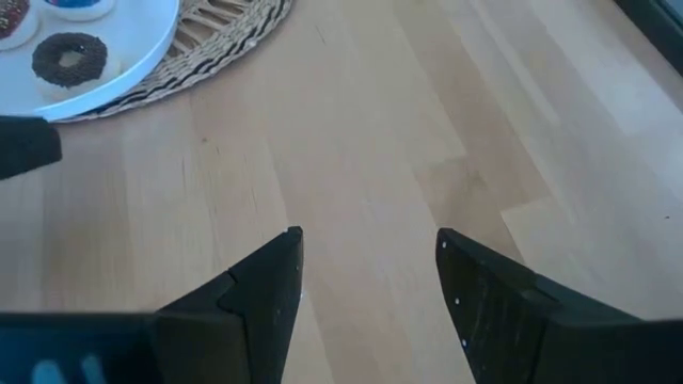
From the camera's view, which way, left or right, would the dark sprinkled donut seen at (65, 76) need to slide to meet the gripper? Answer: Right.
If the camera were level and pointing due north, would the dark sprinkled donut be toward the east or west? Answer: West.
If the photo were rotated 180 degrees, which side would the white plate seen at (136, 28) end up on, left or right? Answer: Right.
